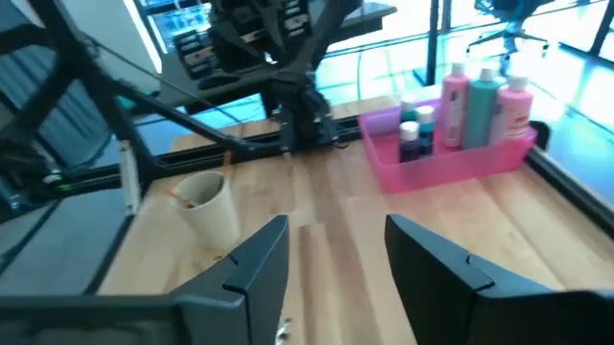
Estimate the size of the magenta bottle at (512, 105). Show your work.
Physical size ≈ 9.8 cm
Edges: (508, 137), (518, 71)
Size in the image = √((518 - 508)² + (137 - 71)²) = 67 px
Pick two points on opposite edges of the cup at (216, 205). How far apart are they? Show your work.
Physical size ≈ 7.0 cm
Edges: (190, 226), (231, 195)
Size in the image = √((231 - 190)² + (226 - 195)²) = 51 px
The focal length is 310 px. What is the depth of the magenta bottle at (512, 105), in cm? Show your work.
Depth = focal length × physical size / size in the image = 310 × 9.8 / 67 = 45.3 cm
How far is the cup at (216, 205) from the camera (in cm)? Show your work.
Depth = focal length × physical size / size in the image = 310 × 7.0 / 51 = 42.5 cm
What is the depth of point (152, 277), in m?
0.47
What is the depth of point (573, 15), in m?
3.05
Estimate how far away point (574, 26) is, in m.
2.94
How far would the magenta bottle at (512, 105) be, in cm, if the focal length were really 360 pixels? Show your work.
Depth = focal length × physical size / size in the image = 360 × 9.8 / 67 = 52.7 cm
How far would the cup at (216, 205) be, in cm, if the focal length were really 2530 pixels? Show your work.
Depth = focal length × physical size / size in the image = 2530 × 7.0 / 51 = 347.3 cm
